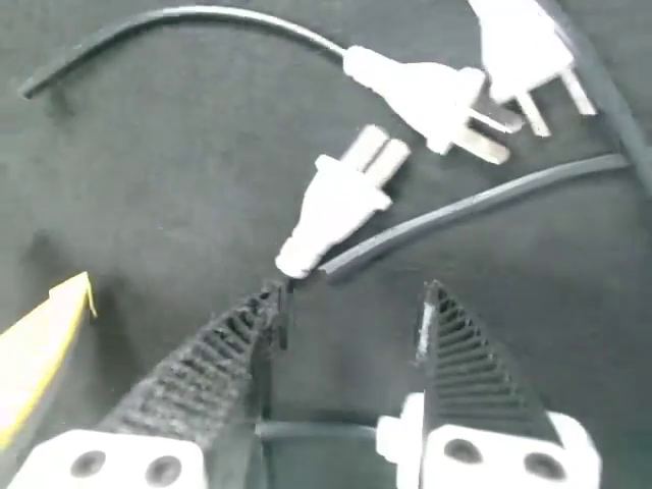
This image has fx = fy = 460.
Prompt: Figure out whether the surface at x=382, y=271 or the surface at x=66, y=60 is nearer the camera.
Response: surface at x=382, y=271

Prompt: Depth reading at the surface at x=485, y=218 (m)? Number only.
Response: 0.144

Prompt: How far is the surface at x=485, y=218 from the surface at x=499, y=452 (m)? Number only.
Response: 0.085

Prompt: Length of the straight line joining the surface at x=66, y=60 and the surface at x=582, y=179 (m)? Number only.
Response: 0.187

